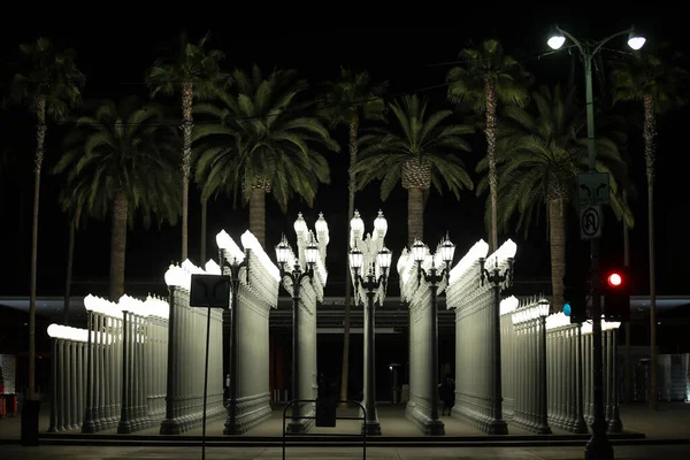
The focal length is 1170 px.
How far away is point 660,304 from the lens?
64.6 meters

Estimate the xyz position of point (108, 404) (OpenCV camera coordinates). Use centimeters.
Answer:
(-627, 462, 3097)

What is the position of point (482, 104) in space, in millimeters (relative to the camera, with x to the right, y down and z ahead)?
(5931, -5435, 50375)

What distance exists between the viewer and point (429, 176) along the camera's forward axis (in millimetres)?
51062

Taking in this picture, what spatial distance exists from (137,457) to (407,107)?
3076 cm

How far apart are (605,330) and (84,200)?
27.5m

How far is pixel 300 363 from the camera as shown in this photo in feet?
97.6

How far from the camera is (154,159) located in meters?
48.3

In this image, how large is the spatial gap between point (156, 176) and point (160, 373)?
57.2 feet

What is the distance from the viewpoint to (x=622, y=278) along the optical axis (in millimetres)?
20719

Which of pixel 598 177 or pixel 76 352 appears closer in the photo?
pixel 598 177

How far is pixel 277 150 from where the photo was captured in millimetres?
47781

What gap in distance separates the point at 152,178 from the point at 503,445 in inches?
1015

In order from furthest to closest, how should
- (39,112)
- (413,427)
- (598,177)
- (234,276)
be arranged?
(39,112), (413,427), (234,276), (598,177)

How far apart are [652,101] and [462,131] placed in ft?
26.5

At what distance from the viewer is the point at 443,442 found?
2797cm

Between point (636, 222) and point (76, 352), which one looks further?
point (636, 222)

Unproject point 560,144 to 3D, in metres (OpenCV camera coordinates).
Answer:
(8.65, -3.44, 46.84)

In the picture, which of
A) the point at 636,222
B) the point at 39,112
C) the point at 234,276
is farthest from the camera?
the point at 636,222

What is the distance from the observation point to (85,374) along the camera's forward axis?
32031mm

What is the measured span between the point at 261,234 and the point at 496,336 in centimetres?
2227

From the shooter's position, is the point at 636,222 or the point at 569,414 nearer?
the point at 569,414

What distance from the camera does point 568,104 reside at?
4778 centimetres
